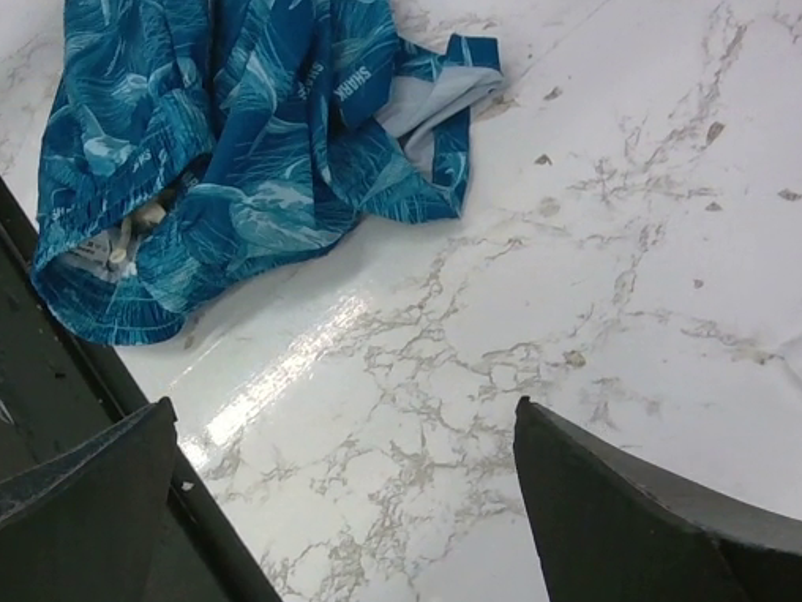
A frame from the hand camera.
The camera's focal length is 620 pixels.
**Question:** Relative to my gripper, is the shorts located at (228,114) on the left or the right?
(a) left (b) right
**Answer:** (a) left

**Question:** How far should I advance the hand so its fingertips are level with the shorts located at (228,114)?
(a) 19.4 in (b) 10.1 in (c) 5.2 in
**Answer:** (b) 10.1 in

